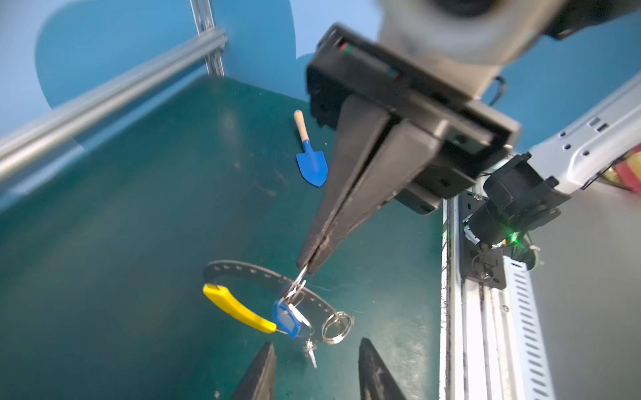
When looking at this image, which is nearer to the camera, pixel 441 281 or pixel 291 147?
pixel 441 281

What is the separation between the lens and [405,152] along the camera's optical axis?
9.8 centimetres

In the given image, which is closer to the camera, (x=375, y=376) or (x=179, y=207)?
(x=375, y=376)

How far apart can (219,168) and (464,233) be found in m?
0.47

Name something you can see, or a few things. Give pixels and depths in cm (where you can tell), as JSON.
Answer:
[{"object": "wooden handle", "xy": [301, 125], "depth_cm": 50.2}, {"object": "blue plastic tag", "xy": [285, 320]}, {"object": "small silver split ring", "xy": [296, 287]}, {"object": "large thin dark-grey key ring", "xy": [243, 269]}, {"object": "bigger silver split ring", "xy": [337, 327]}]

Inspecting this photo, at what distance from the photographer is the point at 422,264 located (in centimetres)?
37.6

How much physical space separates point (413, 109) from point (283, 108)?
0.54 meters

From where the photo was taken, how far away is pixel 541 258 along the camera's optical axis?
16.03 inches

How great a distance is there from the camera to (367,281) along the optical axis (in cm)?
34.8

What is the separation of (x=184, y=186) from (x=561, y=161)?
0.56m

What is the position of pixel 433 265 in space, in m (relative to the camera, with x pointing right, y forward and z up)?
(0.197, 0.378, -0.078)

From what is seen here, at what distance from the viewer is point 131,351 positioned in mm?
268

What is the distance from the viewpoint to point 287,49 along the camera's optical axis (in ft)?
1.82

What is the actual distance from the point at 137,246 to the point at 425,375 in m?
0.44

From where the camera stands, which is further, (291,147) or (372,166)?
(291,147)

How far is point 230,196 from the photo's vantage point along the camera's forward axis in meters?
0.41

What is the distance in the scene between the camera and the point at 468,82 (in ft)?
0.32

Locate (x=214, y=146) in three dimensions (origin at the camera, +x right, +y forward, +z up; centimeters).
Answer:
(-21.3, 47.0, 13.6)
